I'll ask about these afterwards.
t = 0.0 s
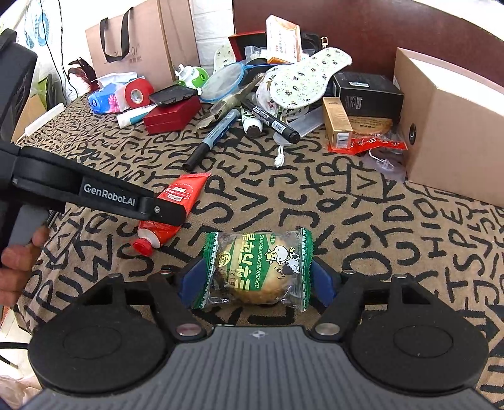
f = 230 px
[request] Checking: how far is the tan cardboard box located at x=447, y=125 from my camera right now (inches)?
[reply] 6.6 inches
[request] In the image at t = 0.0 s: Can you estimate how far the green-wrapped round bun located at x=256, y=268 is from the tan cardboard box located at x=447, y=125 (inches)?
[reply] 8.8 inches
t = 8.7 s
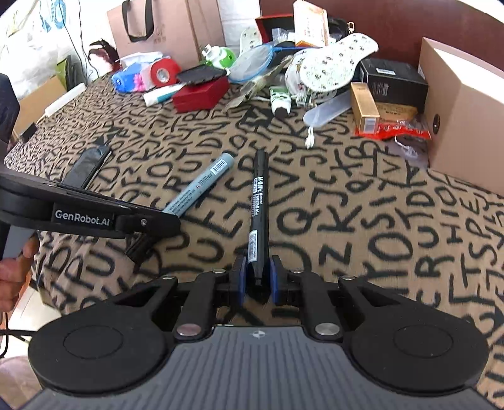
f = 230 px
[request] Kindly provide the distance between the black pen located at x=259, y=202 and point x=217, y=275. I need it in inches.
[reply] 3.9 inches
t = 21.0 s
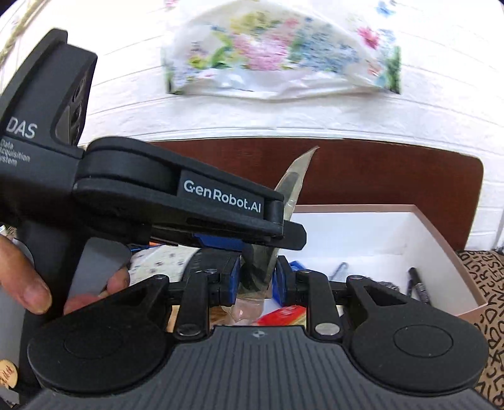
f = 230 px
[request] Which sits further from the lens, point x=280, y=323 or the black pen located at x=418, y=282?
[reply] the black pen located at x=418, y=282
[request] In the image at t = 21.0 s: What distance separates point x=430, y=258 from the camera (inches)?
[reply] 12.2 inches
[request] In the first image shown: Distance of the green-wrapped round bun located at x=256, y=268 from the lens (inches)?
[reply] 5.0 inches
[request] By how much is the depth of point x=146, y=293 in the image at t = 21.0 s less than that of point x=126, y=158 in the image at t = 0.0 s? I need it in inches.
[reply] 9.0 inches
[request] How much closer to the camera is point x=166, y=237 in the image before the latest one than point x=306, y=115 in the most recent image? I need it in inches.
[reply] 9.5 inches
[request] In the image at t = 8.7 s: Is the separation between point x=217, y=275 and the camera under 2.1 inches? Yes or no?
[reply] no
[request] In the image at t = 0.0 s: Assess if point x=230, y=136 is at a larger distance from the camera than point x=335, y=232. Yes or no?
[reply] yes
